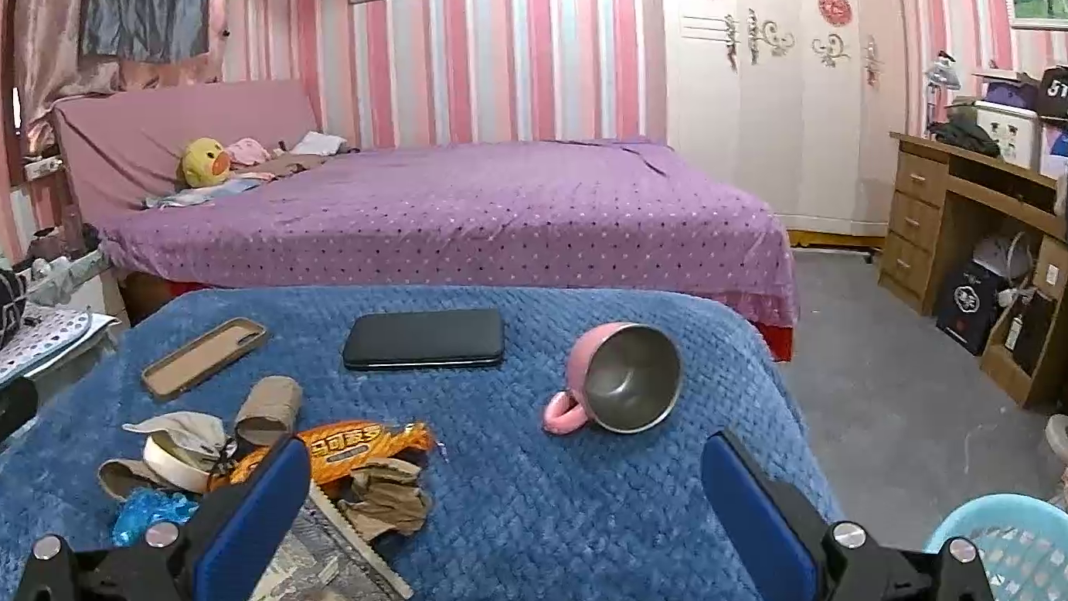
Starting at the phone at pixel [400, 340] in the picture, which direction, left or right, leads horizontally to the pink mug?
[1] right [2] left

[1]

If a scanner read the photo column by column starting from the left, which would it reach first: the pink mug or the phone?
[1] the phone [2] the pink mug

[1]

